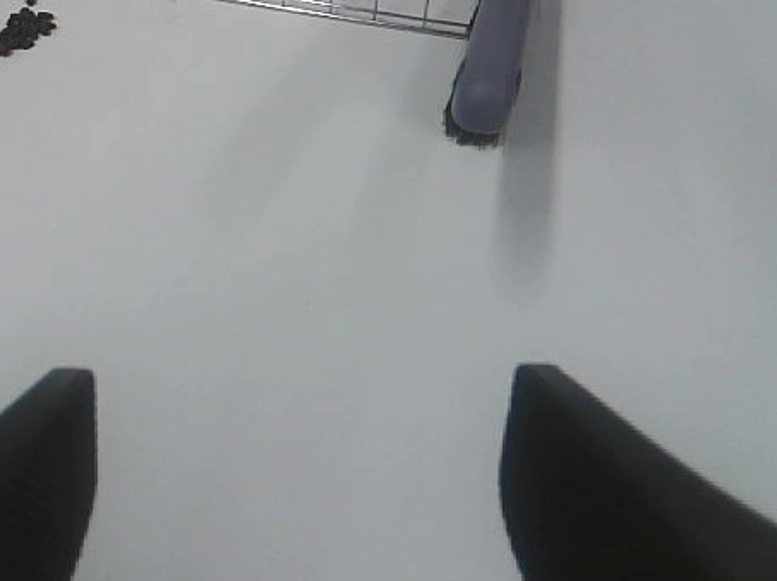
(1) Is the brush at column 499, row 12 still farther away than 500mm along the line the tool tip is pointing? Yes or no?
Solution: No.
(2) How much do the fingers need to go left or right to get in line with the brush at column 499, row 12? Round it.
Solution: Right: 12cm.
